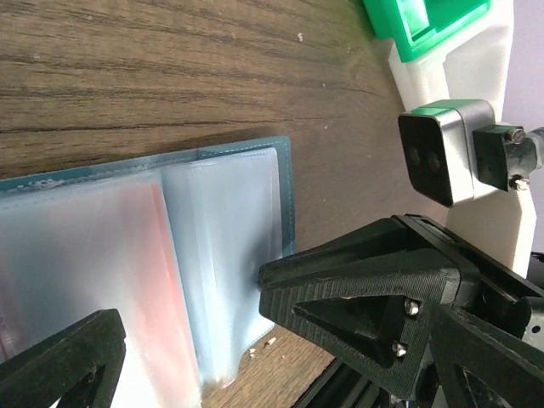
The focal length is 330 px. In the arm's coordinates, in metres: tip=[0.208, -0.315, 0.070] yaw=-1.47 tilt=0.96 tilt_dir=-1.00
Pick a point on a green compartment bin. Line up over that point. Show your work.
Green compartment bin: pixel (418, 25)
Where the gripper would land: (175, 295)
Error right in the image ~ 0.189 m
Error up in the image ~ 0.159 m
Image right, in the arm's axes = (cos(yaw), sin(yaw)) = (cos(-1.47), sin(-1.47)) = (0.101, -0.995)
Image up, in the arm's axes = (-sin(yaw), cos(yaw)) = (0.995, 0.101)
Move = error right * image right + error up * image up = 0.189 * (0.101, -0.995) + 0.159 * (0.995, 0.101) = (0.177, -0.172) m
Goal = tip + move = (0.208, -0.315) + (0.177, -0.172) = (0.385, -0.487) m
Length of the move = sqrt(0.177**2 + (-0.172)**2) = 0.247 m
Lined up before moving (within 0.02 m)? 0.247 >= 0.02, so no
